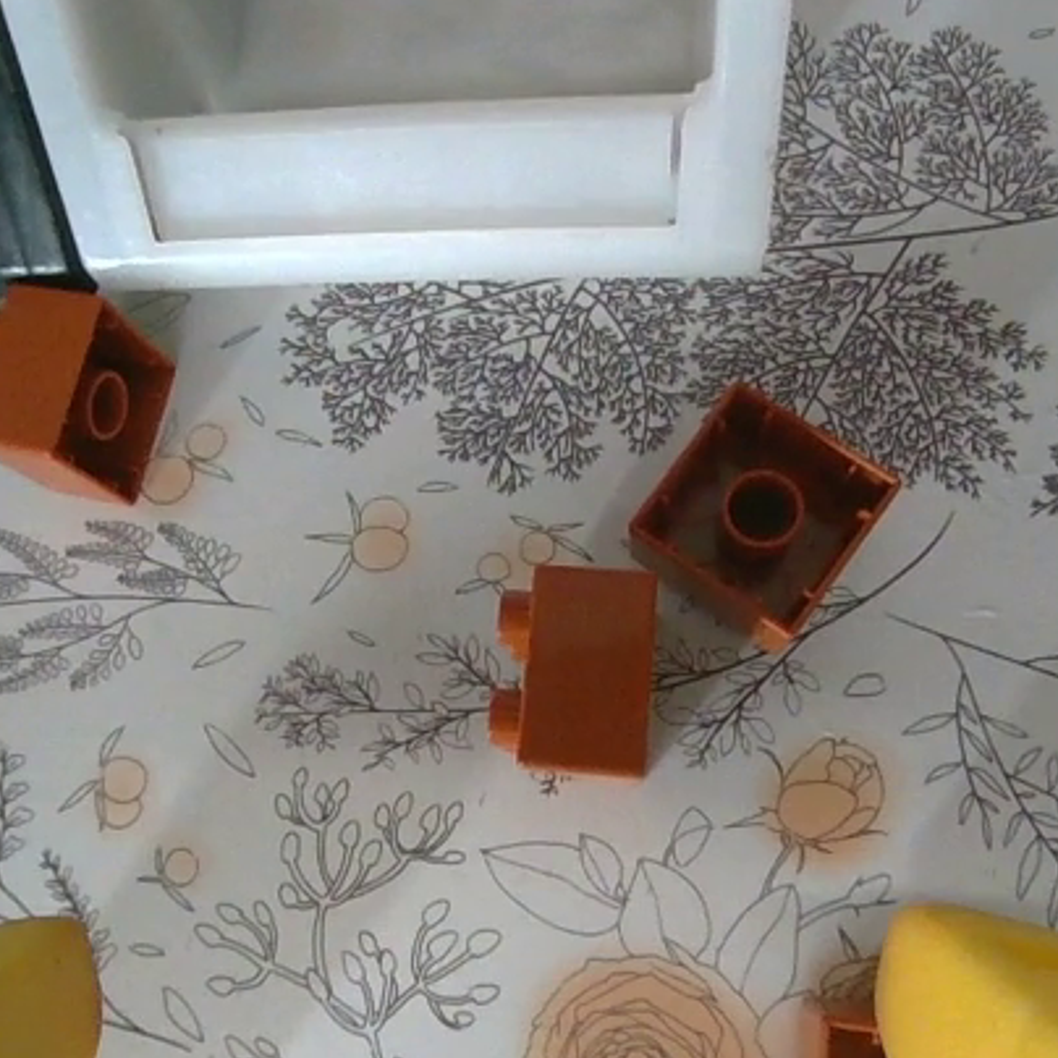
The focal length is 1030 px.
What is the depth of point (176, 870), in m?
0.190
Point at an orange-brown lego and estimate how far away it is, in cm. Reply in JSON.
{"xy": [69, 394], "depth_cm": 18.0}
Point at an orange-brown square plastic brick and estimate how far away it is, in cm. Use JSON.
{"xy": [582, 635], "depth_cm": 15.6}
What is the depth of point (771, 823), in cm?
17.5
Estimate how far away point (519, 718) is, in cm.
15.5
